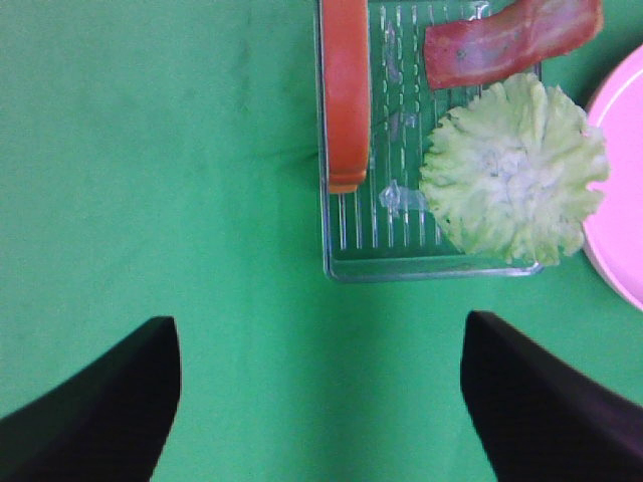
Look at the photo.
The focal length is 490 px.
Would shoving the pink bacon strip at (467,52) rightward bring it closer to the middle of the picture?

no

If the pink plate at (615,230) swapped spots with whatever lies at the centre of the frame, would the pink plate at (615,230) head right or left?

left

